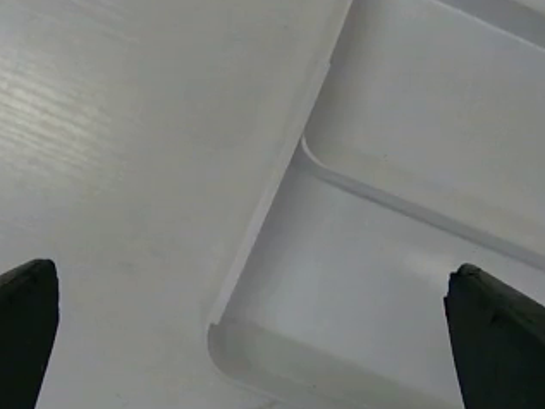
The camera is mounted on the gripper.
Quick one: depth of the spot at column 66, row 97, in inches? 12.0 inches
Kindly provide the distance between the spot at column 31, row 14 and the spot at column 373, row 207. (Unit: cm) 18.0 centimeters
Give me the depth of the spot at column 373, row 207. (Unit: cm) 31.8 centimeters
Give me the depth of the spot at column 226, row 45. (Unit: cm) 31.4 centimeters
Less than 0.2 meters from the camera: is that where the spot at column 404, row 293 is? Nope
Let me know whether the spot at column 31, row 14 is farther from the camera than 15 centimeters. Yep
